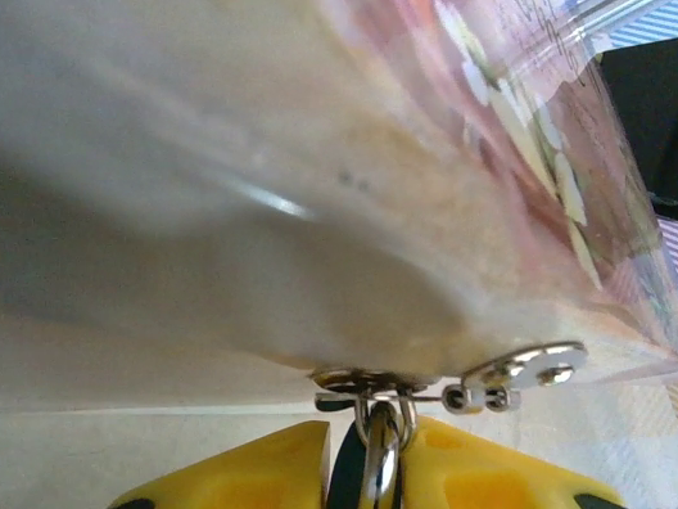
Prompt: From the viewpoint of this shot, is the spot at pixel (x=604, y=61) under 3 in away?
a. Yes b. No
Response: b.

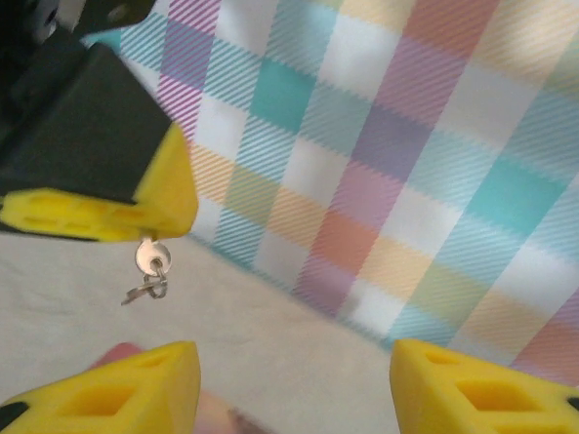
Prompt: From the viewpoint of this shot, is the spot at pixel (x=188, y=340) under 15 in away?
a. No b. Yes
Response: a.

